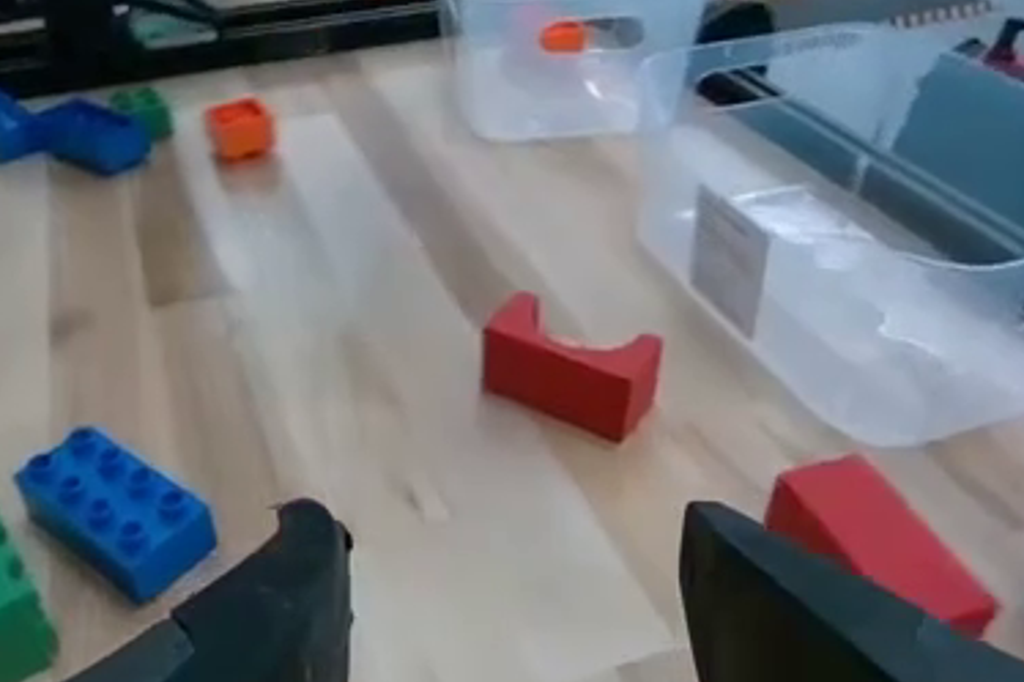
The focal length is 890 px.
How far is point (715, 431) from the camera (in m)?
0.327
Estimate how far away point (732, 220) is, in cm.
34.6
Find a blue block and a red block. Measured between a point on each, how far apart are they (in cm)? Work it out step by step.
Blue block: pixel (130, 521), depth ~ 27.1 cm
Red block: pixel (587, 387), depth ~ 31.9 cm
Gap across the image ~ 15.4 cm
Depth gap = 31.9 - 27.1 = 4.8 cm
Straight-line distance = sqrt(gap across the image**2 + depth gap**2) = sqrt(15.4**2 + 4.8**2) = 16.1 cm
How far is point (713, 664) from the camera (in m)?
0.096
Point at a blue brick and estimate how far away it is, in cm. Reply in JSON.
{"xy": [94, 138], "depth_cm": 49.8}
